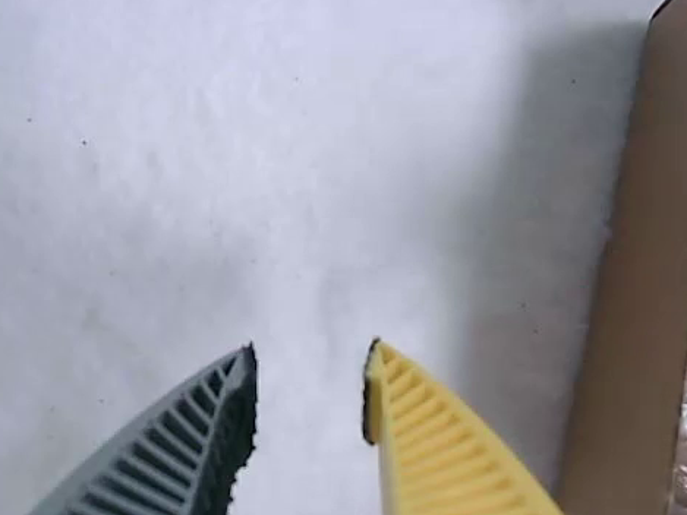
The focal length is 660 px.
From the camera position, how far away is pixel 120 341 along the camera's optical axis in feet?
0.553

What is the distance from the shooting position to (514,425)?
0.173 meters

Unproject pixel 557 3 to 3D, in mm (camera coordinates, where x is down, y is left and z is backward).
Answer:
(-74, -62, -199)

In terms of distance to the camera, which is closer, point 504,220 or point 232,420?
point 232,420

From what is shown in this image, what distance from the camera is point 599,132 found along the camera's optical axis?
7.55 inches

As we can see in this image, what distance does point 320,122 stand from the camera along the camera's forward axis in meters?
0.186

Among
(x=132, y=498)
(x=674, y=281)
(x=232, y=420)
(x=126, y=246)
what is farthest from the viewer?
(x=126, y=246)

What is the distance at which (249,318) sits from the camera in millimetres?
173

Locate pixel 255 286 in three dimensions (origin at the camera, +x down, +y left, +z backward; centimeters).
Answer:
(0.8, 2.3, -17.5)

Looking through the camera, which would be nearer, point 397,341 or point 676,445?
point 676,445

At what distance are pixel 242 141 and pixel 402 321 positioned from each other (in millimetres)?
66

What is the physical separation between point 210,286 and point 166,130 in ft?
0.150

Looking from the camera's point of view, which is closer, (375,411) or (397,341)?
(375,411)

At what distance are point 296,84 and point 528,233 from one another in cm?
7.7

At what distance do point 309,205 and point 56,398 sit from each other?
0.083m

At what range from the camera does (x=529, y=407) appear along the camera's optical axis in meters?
0.174

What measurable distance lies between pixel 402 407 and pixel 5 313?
0.112 metres

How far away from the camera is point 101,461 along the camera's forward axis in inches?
3.57

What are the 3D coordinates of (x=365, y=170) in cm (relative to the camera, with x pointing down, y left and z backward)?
(-2.4, -0.6, -18.4)

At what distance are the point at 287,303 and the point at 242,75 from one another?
6.7cm

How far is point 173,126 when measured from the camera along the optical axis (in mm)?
182

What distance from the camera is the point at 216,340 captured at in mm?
171

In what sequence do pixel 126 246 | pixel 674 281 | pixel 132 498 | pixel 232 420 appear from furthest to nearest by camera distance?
pixel 126 246
pixel 674 281
pixel 232 420
pixel 132 498
